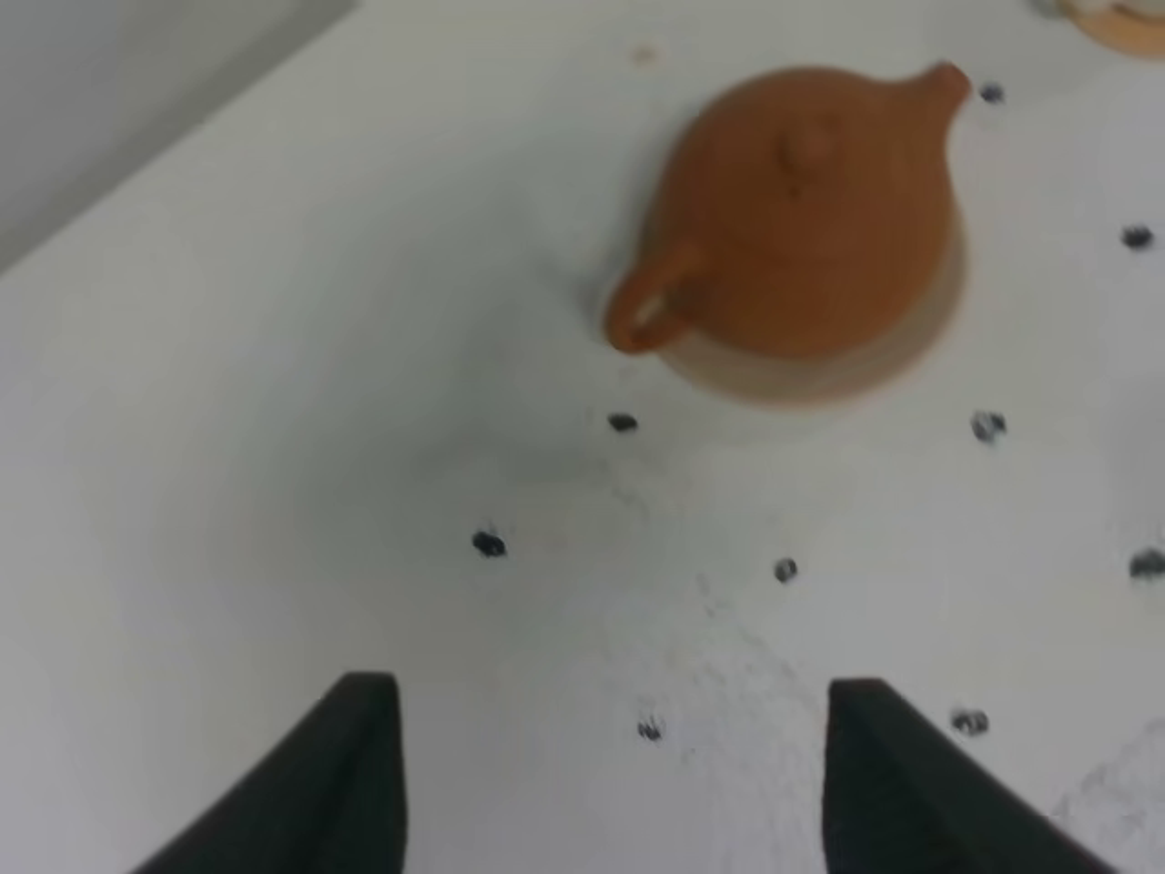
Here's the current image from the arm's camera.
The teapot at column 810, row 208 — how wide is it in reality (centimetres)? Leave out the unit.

9.2

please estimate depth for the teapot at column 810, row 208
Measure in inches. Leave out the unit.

12.5

